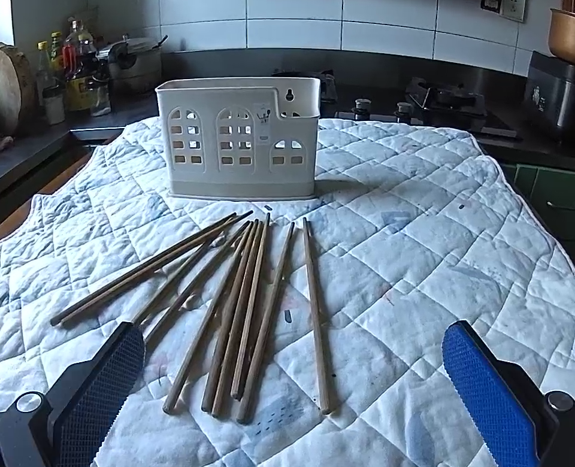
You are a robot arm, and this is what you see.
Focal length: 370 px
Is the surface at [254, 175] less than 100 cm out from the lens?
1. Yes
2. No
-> 1. Yes
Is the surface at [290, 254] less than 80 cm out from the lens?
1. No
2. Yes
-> 2. Yes
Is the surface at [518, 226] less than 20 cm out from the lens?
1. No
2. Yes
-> 1. No
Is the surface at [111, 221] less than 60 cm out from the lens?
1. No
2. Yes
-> 2. Yes
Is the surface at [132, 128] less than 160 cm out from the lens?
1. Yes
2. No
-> 1. Yes
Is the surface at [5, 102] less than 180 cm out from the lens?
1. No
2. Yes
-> 2. Yes
